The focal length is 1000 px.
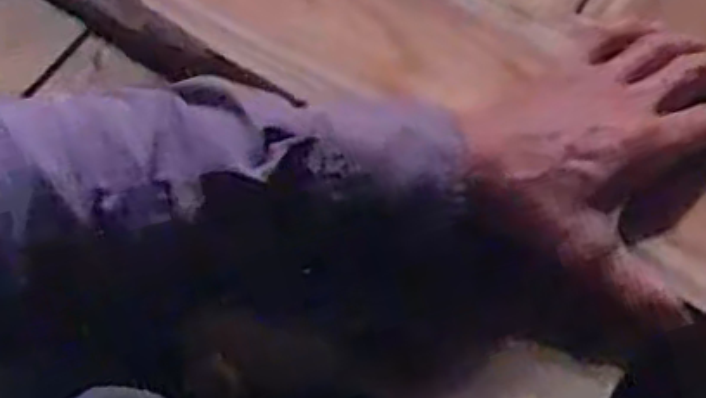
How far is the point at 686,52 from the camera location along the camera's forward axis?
1.725 feet

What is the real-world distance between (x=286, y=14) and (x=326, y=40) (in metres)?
0.03

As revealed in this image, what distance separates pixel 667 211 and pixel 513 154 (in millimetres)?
82

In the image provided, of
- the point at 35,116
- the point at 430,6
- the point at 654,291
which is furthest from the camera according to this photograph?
the point at 430,6

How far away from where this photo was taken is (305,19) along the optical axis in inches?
23.59

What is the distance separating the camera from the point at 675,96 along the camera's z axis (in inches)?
19.96

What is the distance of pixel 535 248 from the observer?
0.48 m

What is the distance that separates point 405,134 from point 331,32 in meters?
0.15

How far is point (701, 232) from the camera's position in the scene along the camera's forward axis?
49.9 cm

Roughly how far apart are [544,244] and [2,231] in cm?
24.4

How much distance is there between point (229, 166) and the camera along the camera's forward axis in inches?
16.11

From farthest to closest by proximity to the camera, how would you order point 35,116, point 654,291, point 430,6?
1. point 430,6
2. point 654,291
3. point 35,116

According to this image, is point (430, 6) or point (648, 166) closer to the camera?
point (648, 166)

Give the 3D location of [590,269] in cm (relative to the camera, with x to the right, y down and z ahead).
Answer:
(11.1, 3.2, 47.9)

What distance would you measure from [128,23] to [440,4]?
201mm

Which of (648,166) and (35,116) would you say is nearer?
(35,116)

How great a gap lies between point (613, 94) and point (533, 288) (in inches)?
4.23

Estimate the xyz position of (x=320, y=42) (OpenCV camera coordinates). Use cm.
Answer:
(-1.9, -9.3, 59.2)

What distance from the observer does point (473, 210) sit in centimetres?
46.7

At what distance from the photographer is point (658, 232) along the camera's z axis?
49.5 centimetres

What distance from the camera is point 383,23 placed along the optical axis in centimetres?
59.1

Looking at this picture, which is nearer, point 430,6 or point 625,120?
point 625,120

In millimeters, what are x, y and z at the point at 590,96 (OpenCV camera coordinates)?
(119, -52, 504)
